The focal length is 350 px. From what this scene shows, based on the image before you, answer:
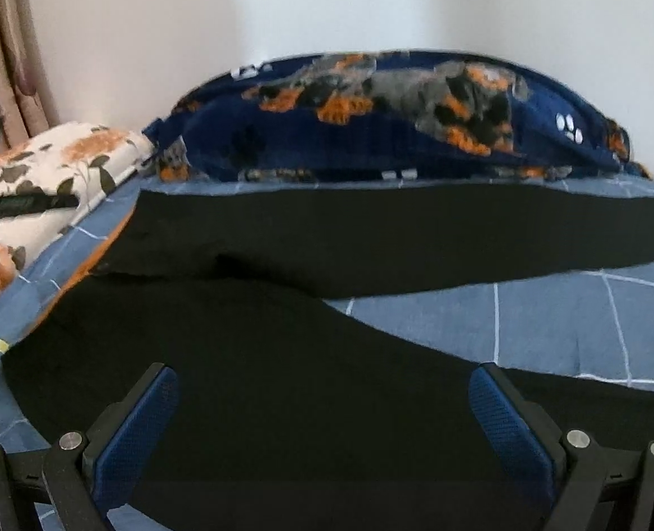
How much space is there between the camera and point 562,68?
0.43m

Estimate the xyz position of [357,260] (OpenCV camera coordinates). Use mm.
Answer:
(30, -5, 335)

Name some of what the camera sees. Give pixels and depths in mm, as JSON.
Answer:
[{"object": "bed", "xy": [577, 322], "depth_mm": 238}, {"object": "black pants", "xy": [326, 389], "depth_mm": 221}, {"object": "navy dog-print blanket", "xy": [382, 120], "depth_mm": 430}]

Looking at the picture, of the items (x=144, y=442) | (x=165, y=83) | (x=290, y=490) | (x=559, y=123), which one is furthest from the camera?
(x=165, y=83)

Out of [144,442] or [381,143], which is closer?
[144,442]

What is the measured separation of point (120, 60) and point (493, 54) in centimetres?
83.6

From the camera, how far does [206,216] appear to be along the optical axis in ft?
1.43

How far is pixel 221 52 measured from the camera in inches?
23.33

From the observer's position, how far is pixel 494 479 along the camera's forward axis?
155 mm

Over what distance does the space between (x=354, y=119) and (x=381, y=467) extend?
1.355 feet

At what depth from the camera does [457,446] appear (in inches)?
6.92

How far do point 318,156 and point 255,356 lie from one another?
0.32 meters

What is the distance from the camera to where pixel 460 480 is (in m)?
0.16

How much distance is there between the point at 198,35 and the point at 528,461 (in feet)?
2.64

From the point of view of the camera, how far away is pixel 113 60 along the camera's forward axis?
2.093 ft

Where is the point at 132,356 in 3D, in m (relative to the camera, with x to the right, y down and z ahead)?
(-0.165, 0.078, 0.252)

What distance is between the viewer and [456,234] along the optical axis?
34.7 centimetres

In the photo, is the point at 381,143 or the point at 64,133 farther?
the point at 64,133
